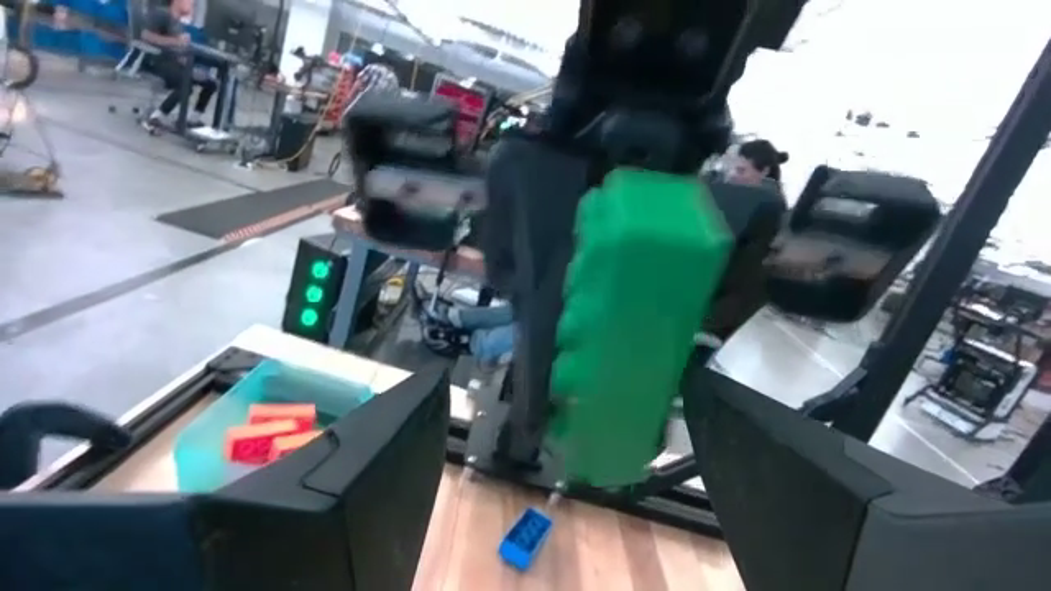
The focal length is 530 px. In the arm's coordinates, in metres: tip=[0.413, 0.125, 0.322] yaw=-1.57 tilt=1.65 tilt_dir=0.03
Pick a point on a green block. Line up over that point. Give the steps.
Green block: at (654, 240)
Going straight down, the gripper lands at: (578, 392)
Error right in the picture: about 0.002 m
Error up in the picture: about -0.007 m, ignoring height (the point only appears above the landing spot because of the viewpoint)
Picture right, in the arm's axes = (cos(yaw), sin(yaw)) = (cos(-1.57), sin(-1.57)) = (0.001, -1.000)
Picture up, in the arm's axes = (-sin(yaw), cos(yaw)) = (1.000, 0.001)
Move = error right * picture right + error up * picture up = 0.002 * (0.001, -1.000) + (-0.007) * (1.000, 0.001) = (-0.007, -0.002) m
New position = tip + move = (0.413, 0.125) + (-0.007, -0.002) = (0.406, 0.123) m
Length of the move = sqrt((-0.007)^2 + (-0.002)^2) = 0.007 m
Already lined up (within 0.02 m)? 0.007 < 0.02, so yes
